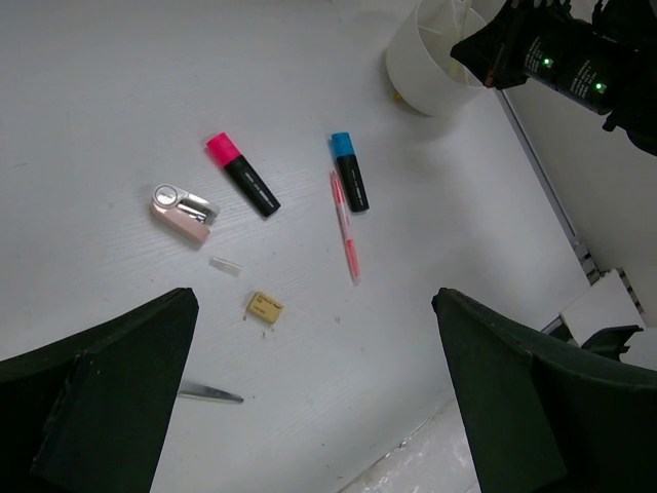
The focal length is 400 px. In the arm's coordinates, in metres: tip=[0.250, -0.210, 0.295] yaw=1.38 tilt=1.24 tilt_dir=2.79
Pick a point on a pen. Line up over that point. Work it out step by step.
Pen: pixel (350, 249)
Where the gripper would land: (205, 351)
Gap right in the image ≈ 0.161 m
Gap up in the image ≈ 0.126 m
Image right, in the arm's axes = (cos(yaw), sin(yaw)) = (cos(1.38), sin(1.38)) = (0.190, 0.982)
Image up, in the arm's axes = (-sin(yaw), cos(yaw)) = (-0.982, 0.190)
Move = gap right × image right + gap up × image up = 0.161 × (0.190, 0.982) + 0.126 × (-0.982, 0.190) = (-0.093, 0.182) m
New position = tip + move = (0.250, -0.210) + (-0.093, 0.182) = (0.157, -0.028) m
Length of the move = √((-0.093)² + 0.182²) = 0.204 m
Lined up before moving (within 0.02 m)? 0.204 ≥ 0.02, so no
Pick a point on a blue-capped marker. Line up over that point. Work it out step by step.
Blue-capped marker: pixel (343, 148)
Where the gripper would land: (205, 351)
Gap right in the image ≈ 0.145 m
Gap up in the image ≈ 0.254 m
Image right, in the arm's axes = (cos(yaw), sin(yaw)) = (cos(1.38), sin(1.38)) = (0.190, 0.982)
Image up, in the arm's axes = (-sin(yaw), cos(yaw)) = (-0.982, 0.190)
Move = gap right × image right + gap up × image up = 0.145 × (0.190, 0.982) + 0.254 × (-0.982, 0.190) = (-0.222, 0.191) m
New position = tip + move = (0.250, -0.210) + (-0.222, 0.191) = (0.028, -0.019) m
Length of the move = √((-0.222)² + 0.191²) = 0.293 m
Lined up before moving (within 0.02 m)? 0.293 ≥ 0.02, so no
